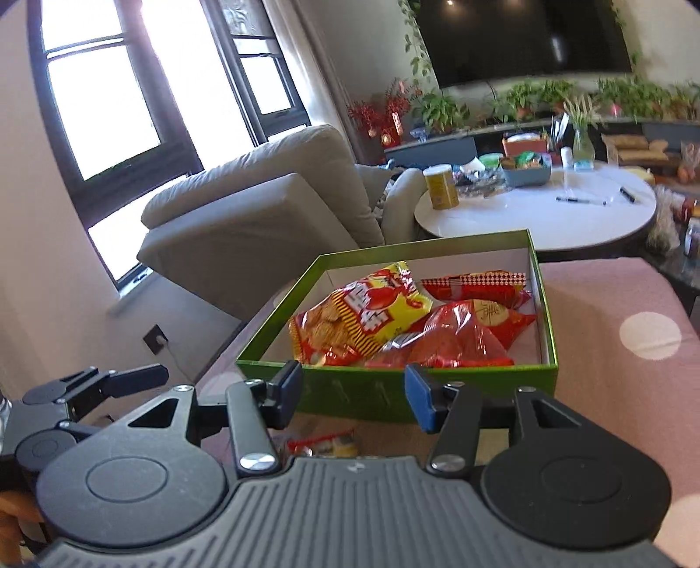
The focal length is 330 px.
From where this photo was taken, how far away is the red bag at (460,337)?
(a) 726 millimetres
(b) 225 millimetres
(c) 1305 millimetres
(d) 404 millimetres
b

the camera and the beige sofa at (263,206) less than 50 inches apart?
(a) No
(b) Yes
b

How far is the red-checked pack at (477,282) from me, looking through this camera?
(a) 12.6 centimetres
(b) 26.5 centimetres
b

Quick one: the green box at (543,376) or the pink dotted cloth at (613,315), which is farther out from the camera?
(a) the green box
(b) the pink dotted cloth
b

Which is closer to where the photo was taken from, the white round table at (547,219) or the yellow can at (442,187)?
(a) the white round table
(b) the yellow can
a

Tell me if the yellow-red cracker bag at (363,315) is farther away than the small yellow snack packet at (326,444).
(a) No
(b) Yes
b

